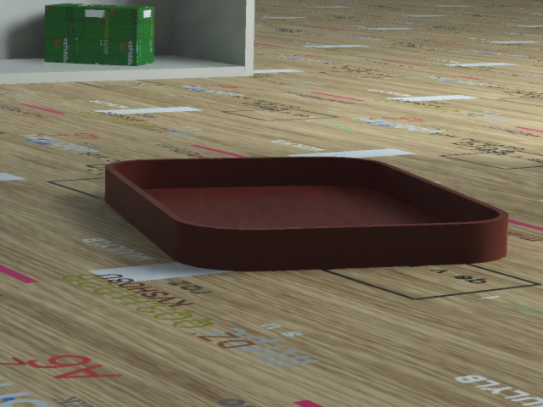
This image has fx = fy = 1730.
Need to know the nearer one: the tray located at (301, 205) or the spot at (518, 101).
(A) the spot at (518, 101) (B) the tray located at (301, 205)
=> (B)
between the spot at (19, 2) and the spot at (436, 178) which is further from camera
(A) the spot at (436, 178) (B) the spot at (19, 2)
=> (B)
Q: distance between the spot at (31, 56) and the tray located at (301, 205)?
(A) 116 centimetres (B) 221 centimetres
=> (A)
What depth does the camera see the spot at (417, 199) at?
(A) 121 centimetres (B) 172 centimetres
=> (A)
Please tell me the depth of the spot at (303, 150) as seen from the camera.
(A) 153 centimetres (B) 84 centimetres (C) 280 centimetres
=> (A)
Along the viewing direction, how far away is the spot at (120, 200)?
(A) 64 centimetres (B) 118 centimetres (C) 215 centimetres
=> (B)
